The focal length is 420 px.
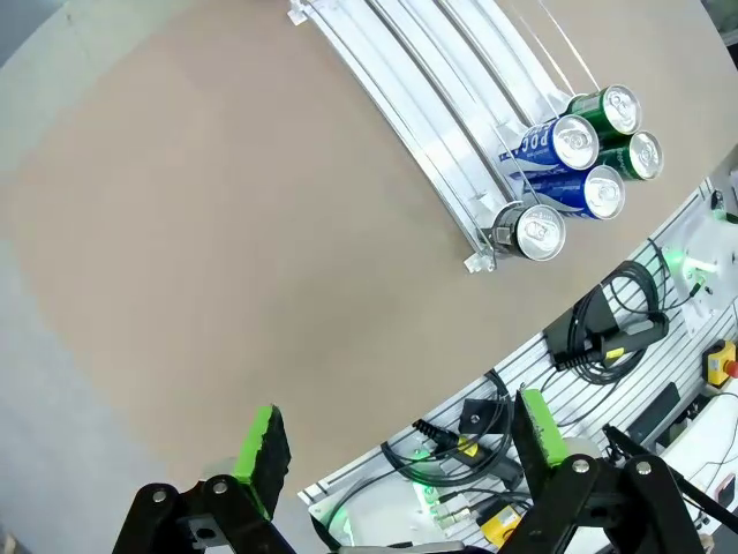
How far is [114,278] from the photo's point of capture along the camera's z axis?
0.450 m

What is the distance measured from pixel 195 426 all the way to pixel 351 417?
205 millimetres

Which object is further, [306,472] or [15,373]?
[15,373]

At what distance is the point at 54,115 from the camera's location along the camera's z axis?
0.409 meters

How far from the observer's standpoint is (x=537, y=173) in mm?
403

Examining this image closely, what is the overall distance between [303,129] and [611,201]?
335 mm

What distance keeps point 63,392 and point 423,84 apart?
165.9 cm

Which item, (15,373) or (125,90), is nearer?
(125,90)

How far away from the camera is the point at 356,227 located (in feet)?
1.549

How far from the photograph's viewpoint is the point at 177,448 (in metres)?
0.493

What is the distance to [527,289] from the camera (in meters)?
0.506

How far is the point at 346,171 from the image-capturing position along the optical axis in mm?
461

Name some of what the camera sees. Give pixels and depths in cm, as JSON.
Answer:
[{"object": "rail", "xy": [459, 113], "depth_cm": 45.6}]

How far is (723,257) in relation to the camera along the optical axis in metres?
0.572

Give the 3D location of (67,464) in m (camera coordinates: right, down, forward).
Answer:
(-1.297, 0.785, 1.339)

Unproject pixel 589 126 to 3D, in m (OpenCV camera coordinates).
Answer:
(0.207, -0.146, 0.335)

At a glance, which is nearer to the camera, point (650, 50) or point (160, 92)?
point (160, 92)

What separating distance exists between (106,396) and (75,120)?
36.5 centimetres
